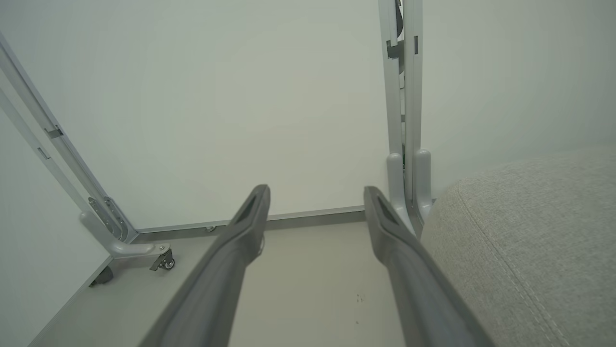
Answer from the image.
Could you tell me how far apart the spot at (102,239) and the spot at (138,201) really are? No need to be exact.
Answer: Straight line: 15 centimeters.
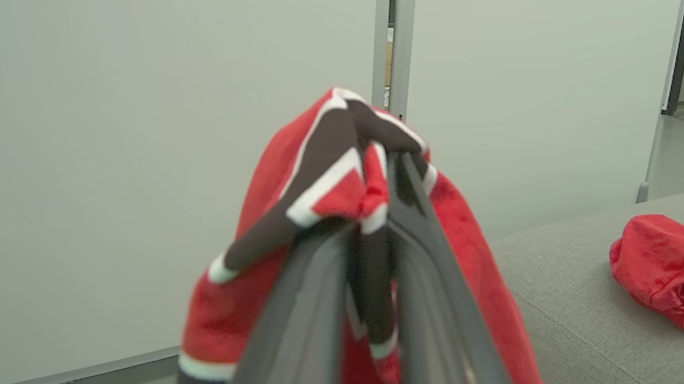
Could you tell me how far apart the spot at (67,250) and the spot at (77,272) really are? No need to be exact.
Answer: Straight line: 4 centimeters.
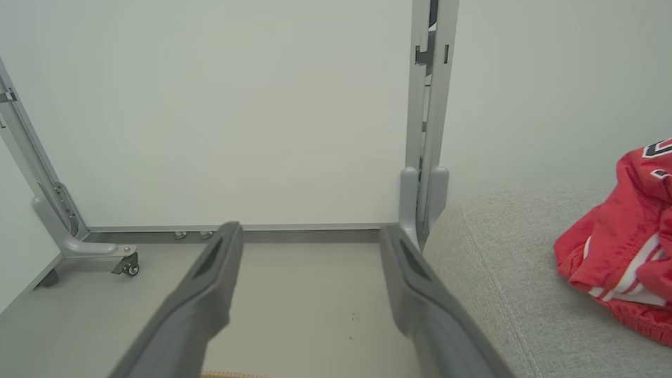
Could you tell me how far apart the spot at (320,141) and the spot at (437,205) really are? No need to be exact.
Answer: Straight line: 32 centimeters.
